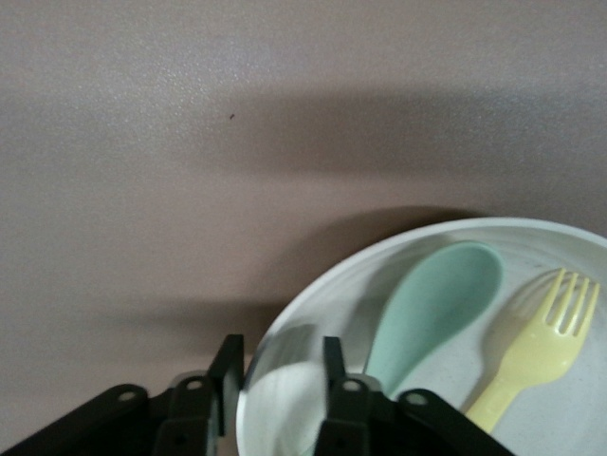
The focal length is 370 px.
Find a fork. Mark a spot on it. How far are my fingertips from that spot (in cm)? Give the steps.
Where the fingertips would meet: at (283, 371), depth ≈ 16.4 cm
Fork: at (541, 351), depth ≈ 15.8 cm
Forward = object depth - fingertip depth = 15.8 - 16.4 = -0.6 cm
Right of the fingertips ≈ 11.2 cm
Down from the fingertips ≈ -1.0 cm
Distance = sqrt(forward^2 + right^2 + down^2) = sqrt((-0.6)^2 + 11.2^2 + (-1.0)^2) = 11.3 cm
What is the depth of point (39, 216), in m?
0.156
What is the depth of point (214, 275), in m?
0.165
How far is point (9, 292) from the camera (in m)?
0.166
